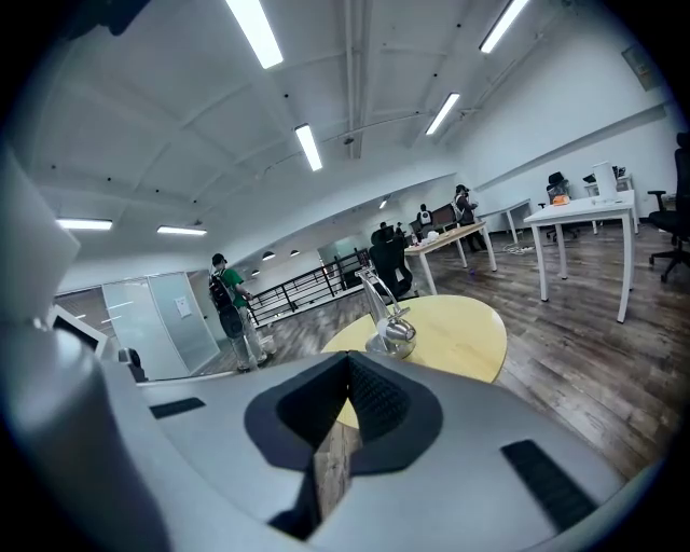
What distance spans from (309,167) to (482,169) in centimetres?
447.5

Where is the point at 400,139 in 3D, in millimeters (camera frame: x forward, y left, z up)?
(3464, -1392, 3466)

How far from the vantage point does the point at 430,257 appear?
4.462m

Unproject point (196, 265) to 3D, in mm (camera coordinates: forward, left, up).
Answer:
(3729, 4351, 181)

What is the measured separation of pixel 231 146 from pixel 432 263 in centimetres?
504.5

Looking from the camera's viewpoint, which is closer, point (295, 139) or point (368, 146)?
point (295, 139)

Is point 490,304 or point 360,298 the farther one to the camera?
point 360,298

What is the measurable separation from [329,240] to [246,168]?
9.865ft

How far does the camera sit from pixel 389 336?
13.38 inches

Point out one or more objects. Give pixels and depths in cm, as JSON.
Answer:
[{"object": "lamp", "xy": [383, 316], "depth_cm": 44.1}]

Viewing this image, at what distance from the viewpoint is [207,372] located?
2376 mm

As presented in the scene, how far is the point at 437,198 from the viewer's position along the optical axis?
4.859m

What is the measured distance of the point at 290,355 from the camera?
2124mm

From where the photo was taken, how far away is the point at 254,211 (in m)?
4.045

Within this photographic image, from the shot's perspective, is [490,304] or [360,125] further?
[360,125]

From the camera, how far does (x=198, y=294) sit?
12.486ft

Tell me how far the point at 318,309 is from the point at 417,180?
432.9 cm

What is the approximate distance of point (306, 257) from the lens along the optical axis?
511.5 centimetres
